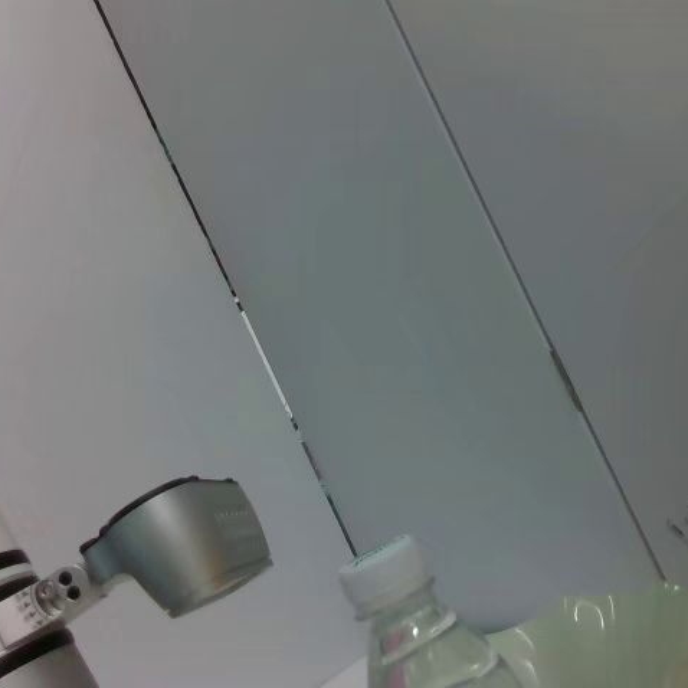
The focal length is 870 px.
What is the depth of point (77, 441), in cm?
80.4
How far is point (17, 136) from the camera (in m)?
0.843
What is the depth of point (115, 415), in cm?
82.8
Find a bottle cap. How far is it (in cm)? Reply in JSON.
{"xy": [390, 572], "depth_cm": 31.9}
